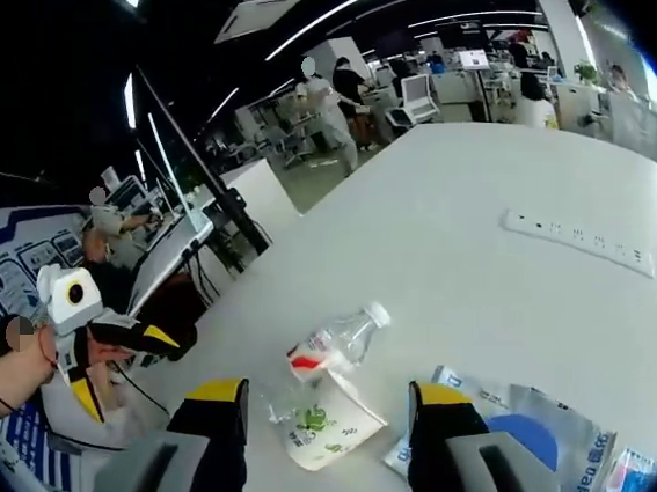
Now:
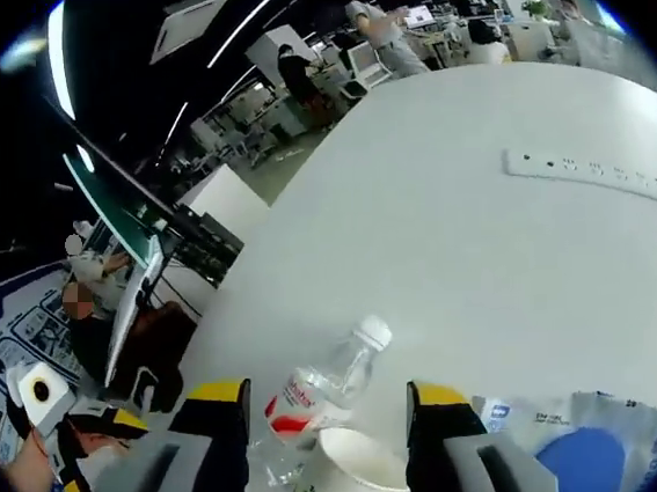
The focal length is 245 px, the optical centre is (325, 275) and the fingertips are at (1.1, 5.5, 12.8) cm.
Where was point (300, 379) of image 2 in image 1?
[321, 332]
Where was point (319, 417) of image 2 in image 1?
[329, 360]
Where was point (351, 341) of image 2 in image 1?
[361, 316]
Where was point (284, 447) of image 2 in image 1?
[295, 381]
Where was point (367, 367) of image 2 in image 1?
[367, 339]
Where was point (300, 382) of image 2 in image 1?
[320, 334]
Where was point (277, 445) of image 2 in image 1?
[288, 383]
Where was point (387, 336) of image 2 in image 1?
[386, 318]
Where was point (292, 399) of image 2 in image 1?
[312, 345]
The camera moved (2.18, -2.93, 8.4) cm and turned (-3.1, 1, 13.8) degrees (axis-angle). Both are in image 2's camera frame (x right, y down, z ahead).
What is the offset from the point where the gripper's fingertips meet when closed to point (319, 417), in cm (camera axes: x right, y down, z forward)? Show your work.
In image 1: (329, 360)
Lens distortion: too large to triangulate
Depth ≈ 14.6 cm
Right of the camera ≈ -0.5 cm
Down from the camera ≈ 9.6 cm
From the fingertips = (right, down, depth) - fingertips = (-0.5, 9.6, 14.6) - (1.1, 5.5, 12.8) = (-1.6, 4.1, 1.8) cm
Is that point where the fingertips would close? no
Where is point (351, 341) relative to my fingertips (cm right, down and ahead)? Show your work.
In image 1: (361, 316)
Lens distortion: small
With the camera's turn undone = (361, 316) rotated by (3.1, -1, -13.8) degrees = (364, 293)
Shift in y = 293 - 341 = -48 px
Pixels from centre = 293 - 275 = 18 px
Depth = (focal length * move down - pixels from centre * move ahead) / shift = (245 * (-2.93) - 18 * 8.4) / (-48) = (-717.85 - 151.2) / (-48) = -869.05 / (-48) = 18.1 cm
Right of the camera = (x - centre x) * depth / focal length = (351 - 325) * 18.1 / 245 = 1.9 cm
Down from the camera = (y - centre y) * depth / focal length = (341 - 275) * 18.1 / 245 = 4.9 cm
From the fingertips = (right, down, depth) - fingertips = (1.9, 4.9, 18.1) - (1.1, 5.5, 12.8) = (0.8, -0.6, 5.3) cm
Is that point where the fingertips would close? no
